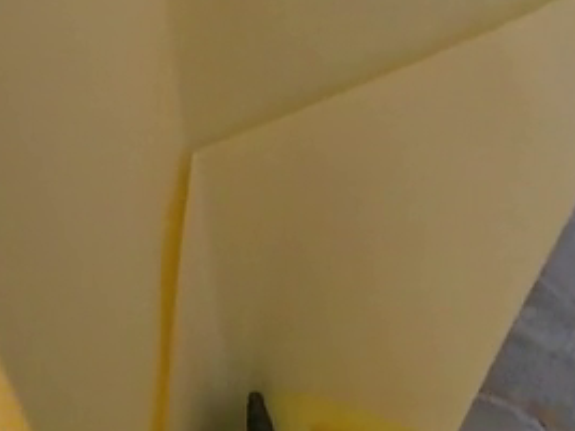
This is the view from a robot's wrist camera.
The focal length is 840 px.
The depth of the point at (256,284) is 88 millimeters.
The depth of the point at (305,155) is 83 millimeters.
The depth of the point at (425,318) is 91 millimeters.
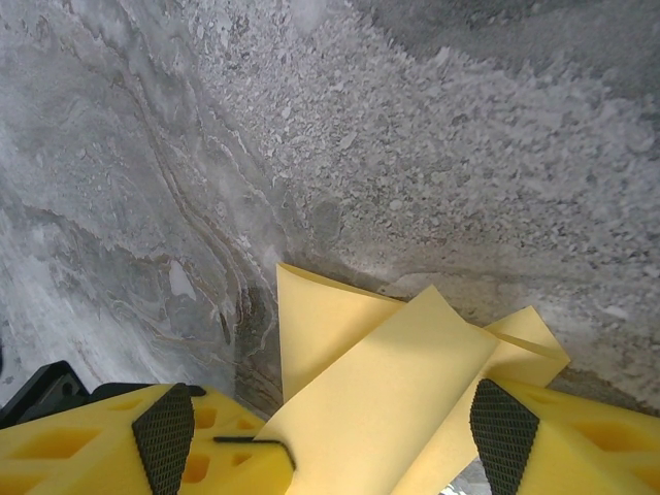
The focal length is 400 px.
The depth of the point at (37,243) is 338 millimeters.
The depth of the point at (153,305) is 207 millimeters.
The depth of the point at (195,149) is 147 millimeters.
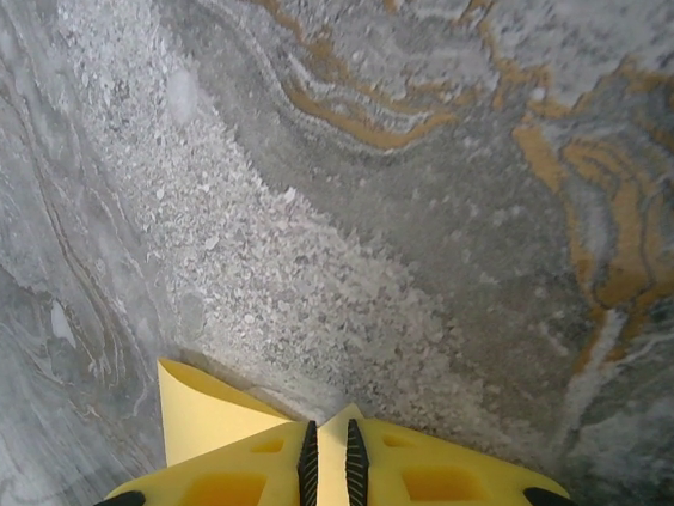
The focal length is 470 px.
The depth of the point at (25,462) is 270 millimeters.
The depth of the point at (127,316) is 148 millimeters.
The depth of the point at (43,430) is 234 millimeters.
